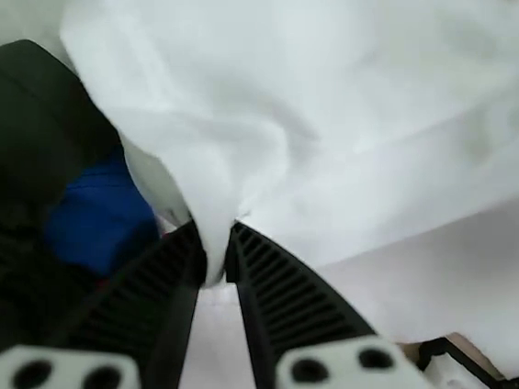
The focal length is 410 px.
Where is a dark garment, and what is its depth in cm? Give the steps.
Pixel: (27, 131)
Endpoints: (33, 43), (33, 340)
Span in the image = 340 - 43 = 297 px
True span ~ 12.4 cm
Distance = focal length * true span / span in the image = 410 * 12.4 / 297 = 17.1 cm
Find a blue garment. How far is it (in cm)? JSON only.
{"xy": [102, 223], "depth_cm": 19.3}
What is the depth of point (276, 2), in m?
0.163
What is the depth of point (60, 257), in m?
0.189
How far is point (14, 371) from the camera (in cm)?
6.9
